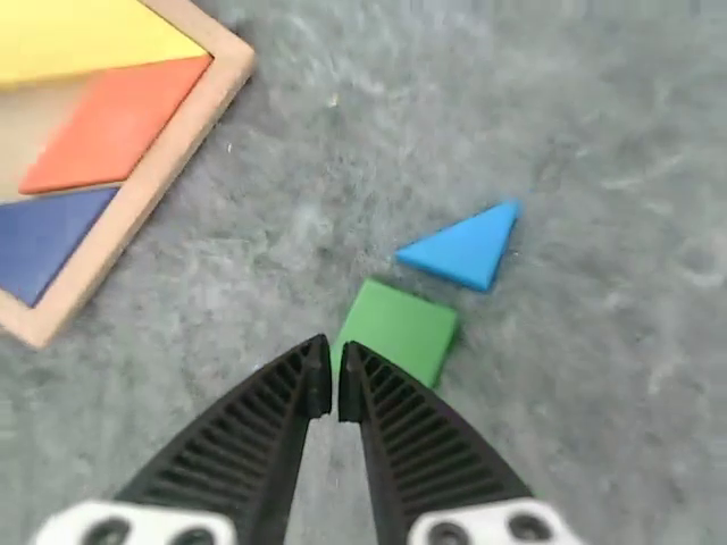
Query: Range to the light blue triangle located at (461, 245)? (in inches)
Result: 7.0 inches
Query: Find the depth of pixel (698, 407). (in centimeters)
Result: 20.1 centimeters
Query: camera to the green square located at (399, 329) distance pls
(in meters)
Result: 0.181 meters
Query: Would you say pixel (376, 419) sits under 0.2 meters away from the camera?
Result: yes
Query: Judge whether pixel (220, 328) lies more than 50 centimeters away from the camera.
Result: no
